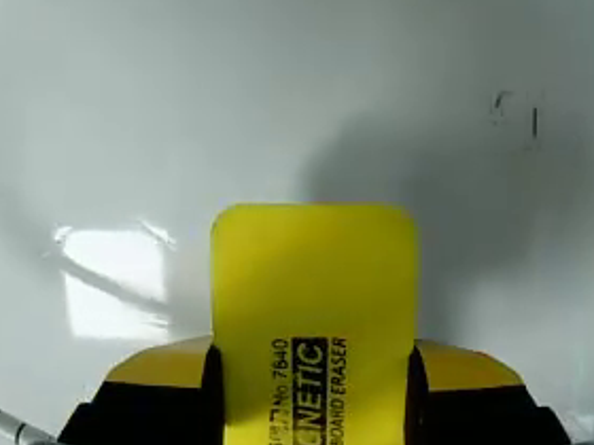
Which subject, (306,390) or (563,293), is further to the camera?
(563,293)

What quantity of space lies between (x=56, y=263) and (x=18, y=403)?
8.7 cm

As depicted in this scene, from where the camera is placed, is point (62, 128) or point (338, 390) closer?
point (338, 390)

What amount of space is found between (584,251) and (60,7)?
0.252 meters

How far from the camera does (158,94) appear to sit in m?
0.162

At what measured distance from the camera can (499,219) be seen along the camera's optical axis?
165 mm

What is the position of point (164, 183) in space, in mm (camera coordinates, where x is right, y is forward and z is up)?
(-51, 167, 14)

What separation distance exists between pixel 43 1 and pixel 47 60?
0.095 ft

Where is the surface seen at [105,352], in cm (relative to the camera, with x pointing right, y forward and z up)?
(-8.3, 17.7, -5.9)

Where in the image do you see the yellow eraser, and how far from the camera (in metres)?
(315, 268), 0.095 metres

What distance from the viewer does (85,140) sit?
0.166 meters

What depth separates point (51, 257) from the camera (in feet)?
0.567

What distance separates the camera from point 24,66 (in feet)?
0.532

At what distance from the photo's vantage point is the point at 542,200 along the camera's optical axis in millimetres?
164

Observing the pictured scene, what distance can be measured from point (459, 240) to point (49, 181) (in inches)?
6.65

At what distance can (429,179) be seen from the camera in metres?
0.164

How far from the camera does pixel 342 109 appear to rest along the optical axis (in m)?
0.161
